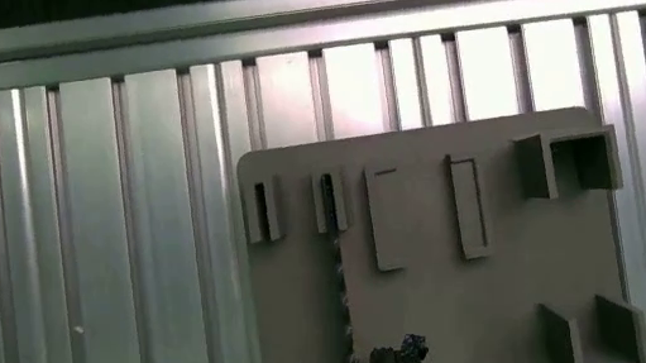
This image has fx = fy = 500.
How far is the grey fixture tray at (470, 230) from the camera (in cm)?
28.6
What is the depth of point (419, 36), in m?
0.30
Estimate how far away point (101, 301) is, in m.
0.29
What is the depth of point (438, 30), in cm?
29.7
